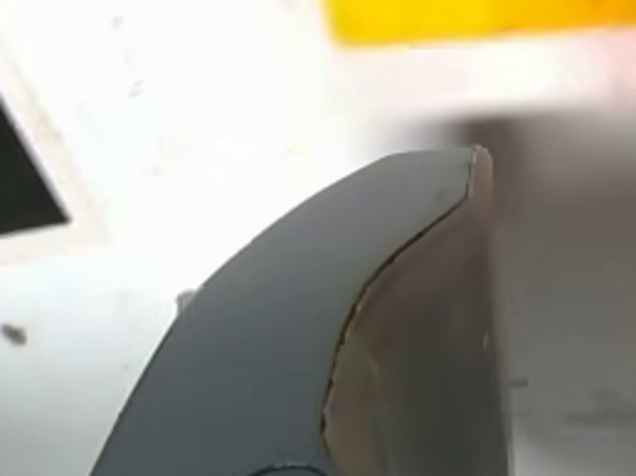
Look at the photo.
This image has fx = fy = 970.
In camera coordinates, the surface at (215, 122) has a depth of 16.0 centimeters.
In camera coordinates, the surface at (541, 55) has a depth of 14.1 centimeters.
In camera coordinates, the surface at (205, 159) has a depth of 16.5 centimeters.
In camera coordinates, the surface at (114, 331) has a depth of 19.2 centimeters.
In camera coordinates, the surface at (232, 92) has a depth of 15.6 centimeters.
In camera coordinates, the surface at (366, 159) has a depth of 15.8 centimeters.
